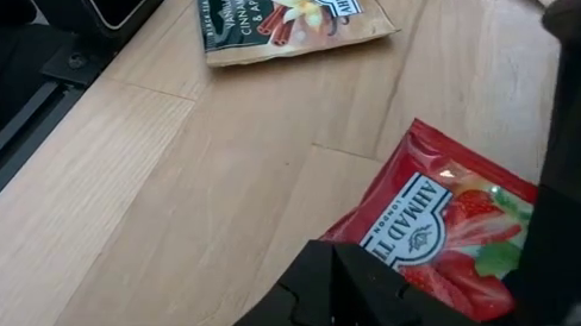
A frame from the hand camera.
[request] What's the distance from my viewpoint to the surface at [356, 283]?
(a) 7.7 centimetres (b) 16.7 centimetres
[reply] (a)
[request] How far into the scene is the surface at [318, 303], counting from the camera?
(a) 13.6 centimetres (b) 27.6 centimetres (c) 6.7 centimetres
[reply] (c)
[request] Say the depth of the surface at [422, 318].
(a) 6.2 centimetres (b) 11.0 centimetres (c) 35.2 centimetres (d) 19.7 centimetres
[reply] (a)
[request] How far is the surface at [288, 284] from me, looking through this camera?
(a) 11.6 centimetres (b) 7.5 centimetres
[reply] (b)
[request] For this image, determine the depth of the surface at [275, 305].
(a) 4.4 centimetres (b) 6.6 centimetres
[reply] (b)
[request] whats closer to the camera the surface at [392, 317] or the surface at [367, 265]
(a) the surface at [392, 317] (b) the surface at [367, 265]
[reply] (a)
